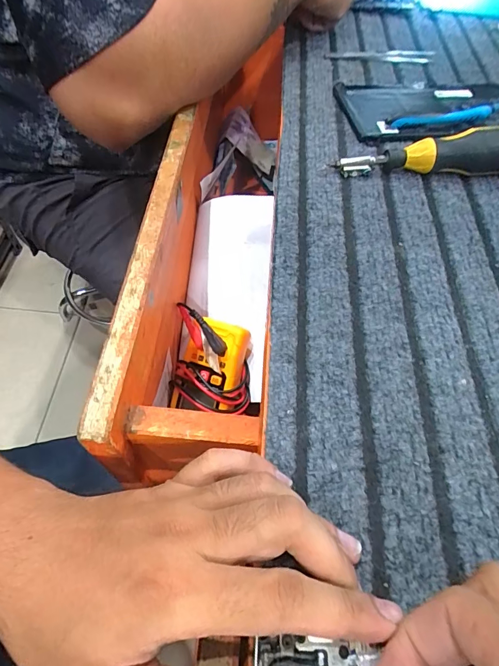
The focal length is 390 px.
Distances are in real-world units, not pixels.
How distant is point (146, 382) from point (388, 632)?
194 mm

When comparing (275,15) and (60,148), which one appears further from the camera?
(60,148)

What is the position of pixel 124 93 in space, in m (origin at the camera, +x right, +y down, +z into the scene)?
(-0.102, -0.196, 0.319)

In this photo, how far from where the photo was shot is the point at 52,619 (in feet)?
0.47

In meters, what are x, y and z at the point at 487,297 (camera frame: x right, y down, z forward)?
(0.164, -0.024, 0.268)

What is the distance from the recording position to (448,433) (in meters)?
0.21

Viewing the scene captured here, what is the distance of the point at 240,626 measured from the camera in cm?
13.6

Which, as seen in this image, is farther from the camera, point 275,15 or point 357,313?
point 275,15

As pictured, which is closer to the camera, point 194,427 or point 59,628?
point 59,628

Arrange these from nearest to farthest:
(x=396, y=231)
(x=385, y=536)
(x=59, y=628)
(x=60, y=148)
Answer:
(x=59, y=628)
(x=385, y=536)
(x=396, y=231)
(x=60, y=148)

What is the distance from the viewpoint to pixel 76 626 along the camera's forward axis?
0.455 feet

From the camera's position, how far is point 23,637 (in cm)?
14.5

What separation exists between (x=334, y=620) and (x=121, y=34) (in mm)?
381

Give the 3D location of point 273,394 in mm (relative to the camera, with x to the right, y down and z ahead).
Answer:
(13, 35, 219)

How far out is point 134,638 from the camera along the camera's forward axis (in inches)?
5.36

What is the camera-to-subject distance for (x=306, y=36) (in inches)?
18.03

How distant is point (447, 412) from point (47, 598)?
0.689ft

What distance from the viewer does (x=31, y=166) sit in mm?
559

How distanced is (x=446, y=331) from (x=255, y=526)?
0.580 feet

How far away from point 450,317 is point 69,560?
250 millimetres

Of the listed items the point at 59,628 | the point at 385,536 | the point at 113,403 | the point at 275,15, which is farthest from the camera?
the point at 275,15

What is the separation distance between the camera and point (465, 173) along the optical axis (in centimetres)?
33.5

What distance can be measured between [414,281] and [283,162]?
0.15 meters
